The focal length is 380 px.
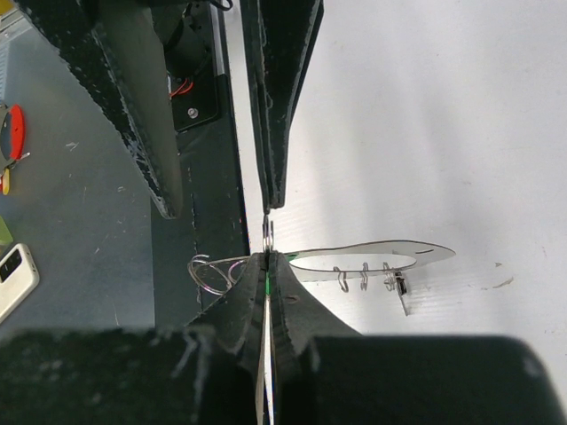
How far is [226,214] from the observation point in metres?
0.450

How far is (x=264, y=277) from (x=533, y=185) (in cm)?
31.9

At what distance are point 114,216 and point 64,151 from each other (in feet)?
0.562

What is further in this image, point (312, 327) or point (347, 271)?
point (347, 271)

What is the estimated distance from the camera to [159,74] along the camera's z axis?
136mm

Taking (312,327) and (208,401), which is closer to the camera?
(208,401)

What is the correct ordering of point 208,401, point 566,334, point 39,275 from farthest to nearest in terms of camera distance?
point 39,275 > point 566,334 > point 208,401

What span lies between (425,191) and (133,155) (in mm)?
314

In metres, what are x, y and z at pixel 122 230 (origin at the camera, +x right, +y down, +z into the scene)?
(-0.218, 0.024, 0.508)

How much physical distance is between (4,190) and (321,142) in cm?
54.6

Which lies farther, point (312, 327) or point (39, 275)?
point (39, 275)

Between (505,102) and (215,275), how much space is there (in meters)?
0.344

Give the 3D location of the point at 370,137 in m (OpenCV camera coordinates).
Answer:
(0.091, -0.079, 0.407)

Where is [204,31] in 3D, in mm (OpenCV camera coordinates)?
(-110, -252, 529)

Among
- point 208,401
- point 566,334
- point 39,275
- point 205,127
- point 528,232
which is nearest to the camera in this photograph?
point 208,401

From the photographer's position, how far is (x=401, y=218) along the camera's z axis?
37.4 cm

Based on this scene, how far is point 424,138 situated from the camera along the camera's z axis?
15.16 inches

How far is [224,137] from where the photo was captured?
477mm

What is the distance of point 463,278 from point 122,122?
322 mm

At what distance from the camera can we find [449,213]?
359 mm

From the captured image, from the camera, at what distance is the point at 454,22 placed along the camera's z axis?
0.403m

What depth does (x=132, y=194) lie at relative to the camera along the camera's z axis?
0.516 metres

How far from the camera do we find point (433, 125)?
0.385m
